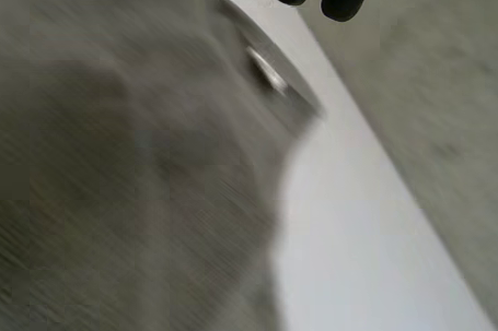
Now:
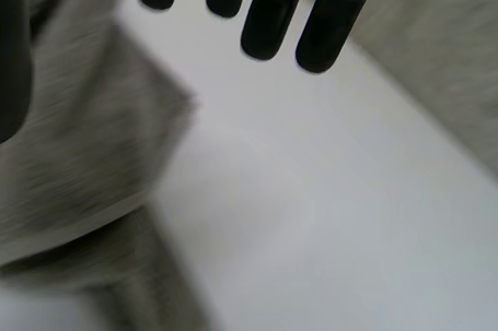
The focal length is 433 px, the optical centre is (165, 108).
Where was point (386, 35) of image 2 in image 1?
[362, 59]
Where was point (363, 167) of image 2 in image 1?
[319, 179]
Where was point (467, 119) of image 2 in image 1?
[416, 157]
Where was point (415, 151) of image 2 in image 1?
[365, 175]
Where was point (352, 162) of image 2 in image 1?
[310, 171]
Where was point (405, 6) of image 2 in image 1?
[387, 35]
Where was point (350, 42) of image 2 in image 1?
[327, 57]
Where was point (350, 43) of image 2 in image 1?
[327, 58]
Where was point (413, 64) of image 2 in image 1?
[380, 93]
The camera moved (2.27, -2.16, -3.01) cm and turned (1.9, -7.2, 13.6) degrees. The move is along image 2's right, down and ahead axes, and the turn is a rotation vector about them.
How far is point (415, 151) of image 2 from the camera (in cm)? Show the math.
Same point in image 1: (365, 175)
Lens distortion: small
Corrected for the turn = (365, 175) rotated by (-1.9, 7.2, -13.6) degrees = (449, 136)
Shift in x = 449 - 415 = 34 px
Pixels from centre = 449 - 165 = 284 px
Depth = (focal length * move right - pixels from centre * move ahead) / shift = (433 * 2.27 - 284 * (-3.01)) / 34 = (982.91 - (-854.84)) / 34 = 1837.75 / 34 = 54.1 cm
